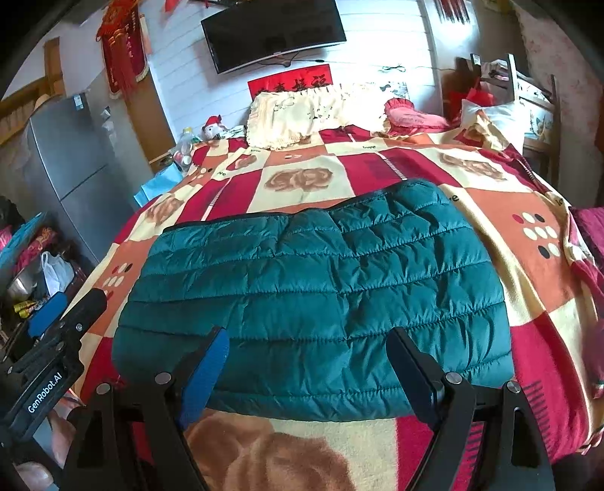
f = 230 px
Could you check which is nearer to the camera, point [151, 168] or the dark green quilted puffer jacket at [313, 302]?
the dark green quilted puffer jacket at [313, 302]

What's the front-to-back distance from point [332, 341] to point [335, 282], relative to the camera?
Approximately 3.4 cm.

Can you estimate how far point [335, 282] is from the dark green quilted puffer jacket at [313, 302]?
About 3.0 cm apart.

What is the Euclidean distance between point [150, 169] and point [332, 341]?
The distance is about 197.8 cm.

